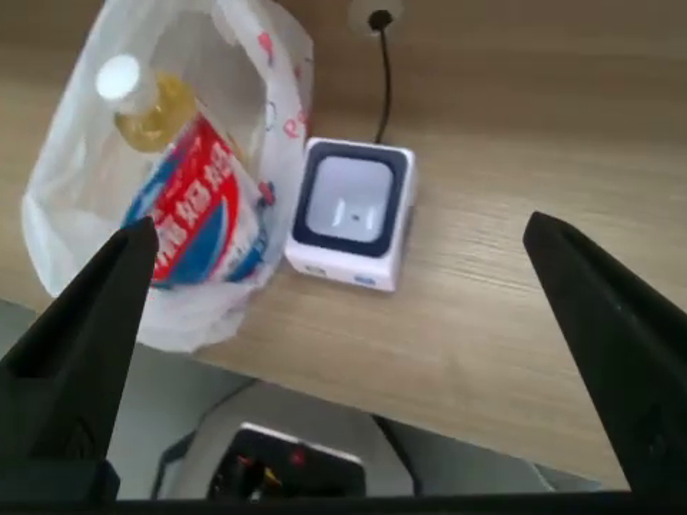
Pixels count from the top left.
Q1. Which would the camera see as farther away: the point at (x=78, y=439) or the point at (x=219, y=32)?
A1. the point at (x=219, y=32)

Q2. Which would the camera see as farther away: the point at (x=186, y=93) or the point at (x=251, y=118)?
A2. the point at (x=251, y=118)

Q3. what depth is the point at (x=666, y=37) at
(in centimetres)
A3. 44.6 centimeters

